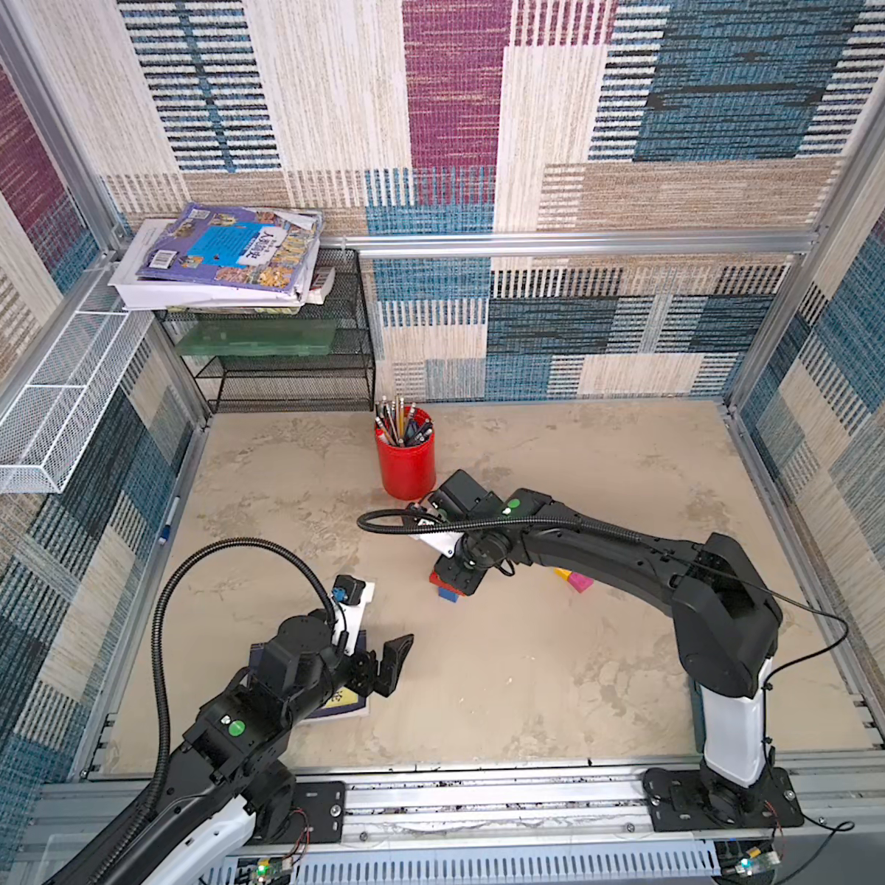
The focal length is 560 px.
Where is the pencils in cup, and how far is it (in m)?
(398, 423), 1.025 m
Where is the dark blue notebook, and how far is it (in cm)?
(346, 699), 82.9 cm
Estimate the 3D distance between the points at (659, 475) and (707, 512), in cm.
11.4
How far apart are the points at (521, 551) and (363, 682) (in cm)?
26.3
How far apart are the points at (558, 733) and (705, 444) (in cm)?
66.8
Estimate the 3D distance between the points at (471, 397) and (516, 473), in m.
0.242
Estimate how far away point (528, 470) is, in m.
1.132
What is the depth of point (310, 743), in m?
0.811
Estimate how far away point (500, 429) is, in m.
1.196
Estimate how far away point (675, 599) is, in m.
0.492
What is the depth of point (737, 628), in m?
0.521
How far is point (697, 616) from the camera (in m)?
0.479
